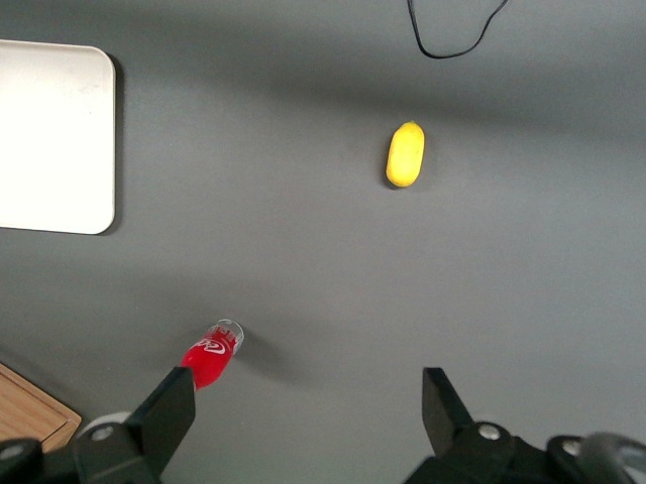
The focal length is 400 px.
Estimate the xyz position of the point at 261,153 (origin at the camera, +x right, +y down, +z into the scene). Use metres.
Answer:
(-0.094, -0.119, 0.559)

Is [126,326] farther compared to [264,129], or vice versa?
[126,326]

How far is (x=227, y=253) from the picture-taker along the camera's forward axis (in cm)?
58.2

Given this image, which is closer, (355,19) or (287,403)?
(355,19)

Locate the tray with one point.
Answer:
[50,136]

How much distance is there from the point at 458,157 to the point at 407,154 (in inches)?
3.85

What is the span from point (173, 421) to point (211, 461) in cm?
61.1

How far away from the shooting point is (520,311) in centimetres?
59.8

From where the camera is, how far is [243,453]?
638mm

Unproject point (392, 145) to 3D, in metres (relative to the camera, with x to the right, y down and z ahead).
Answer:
(0.081, -0.121, 0.517)

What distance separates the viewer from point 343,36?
1.749ft

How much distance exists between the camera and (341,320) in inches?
23.52

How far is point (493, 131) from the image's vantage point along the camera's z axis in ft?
1.82

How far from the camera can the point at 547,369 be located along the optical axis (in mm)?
618

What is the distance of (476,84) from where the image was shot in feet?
1.79

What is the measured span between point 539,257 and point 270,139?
0.42 meters

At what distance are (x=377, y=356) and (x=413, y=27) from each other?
1.529 feet

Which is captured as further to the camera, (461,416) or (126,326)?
(126,326)
